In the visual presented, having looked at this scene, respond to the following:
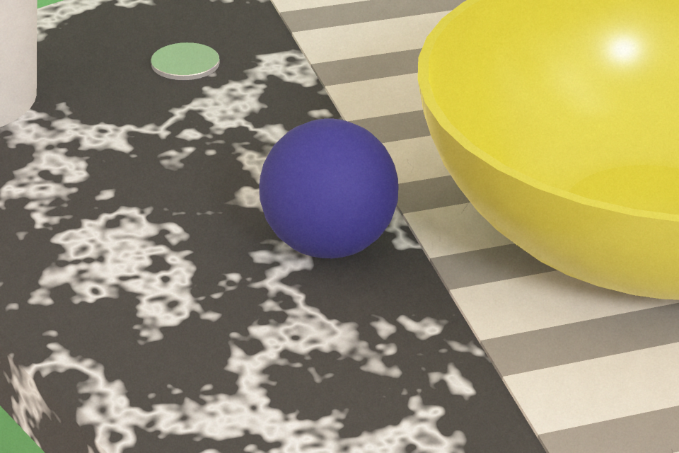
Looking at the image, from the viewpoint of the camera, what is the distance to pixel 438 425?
439mm

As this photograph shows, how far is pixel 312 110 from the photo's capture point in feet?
1.866

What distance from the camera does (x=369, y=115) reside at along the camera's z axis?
1.849 ft

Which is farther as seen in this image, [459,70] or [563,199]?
[459,70]

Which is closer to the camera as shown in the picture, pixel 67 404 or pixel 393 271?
pixel 67 404

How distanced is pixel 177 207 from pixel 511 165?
0.101 metres

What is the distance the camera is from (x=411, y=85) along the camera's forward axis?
0.580 metres

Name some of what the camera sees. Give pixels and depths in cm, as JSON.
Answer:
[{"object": "coin", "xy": [184, 61], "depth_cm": 59.1}]

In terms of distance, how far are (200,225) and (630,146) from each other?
137 millimetres

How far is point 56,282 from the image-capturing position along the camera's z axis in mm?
488

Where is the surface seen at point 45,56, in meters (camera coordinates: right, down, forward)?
(-0.102, -0.059, 0.598)

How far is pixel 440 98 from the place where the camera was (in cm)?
50.0

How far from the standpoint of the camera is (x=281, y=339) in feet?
1.535

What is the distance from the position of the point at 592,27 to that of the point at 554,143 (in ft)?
0.133

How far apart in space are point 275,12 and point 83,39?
7.0cm

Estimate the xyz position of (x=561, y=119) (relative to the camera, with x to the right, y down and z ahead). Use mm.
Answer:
(69, -33, 539)

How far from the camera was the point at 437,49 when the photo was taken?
500mm
